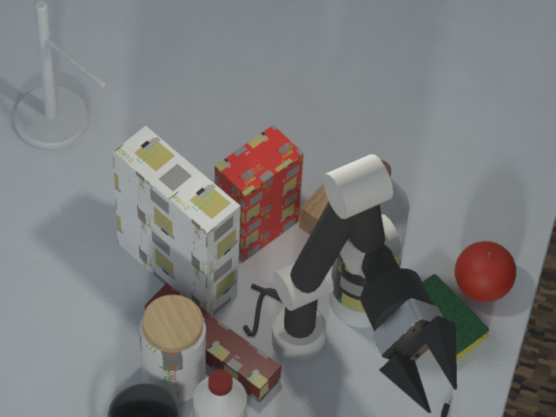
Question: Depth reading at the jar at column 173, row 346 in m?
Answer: 2.60m.

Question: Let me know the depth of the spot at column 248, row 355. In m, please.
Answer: 2.72m.

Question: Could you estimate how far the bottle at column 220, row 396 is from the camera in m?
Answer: 2.57m.

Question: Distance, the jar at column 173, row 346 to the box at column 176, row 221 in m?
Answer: 0.16m.

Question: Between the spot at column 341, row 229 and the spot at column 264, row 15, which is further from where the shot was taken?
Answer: The spot at column 264, row 15.

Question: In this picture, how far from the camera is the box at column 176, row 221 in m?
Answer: 2.65m.

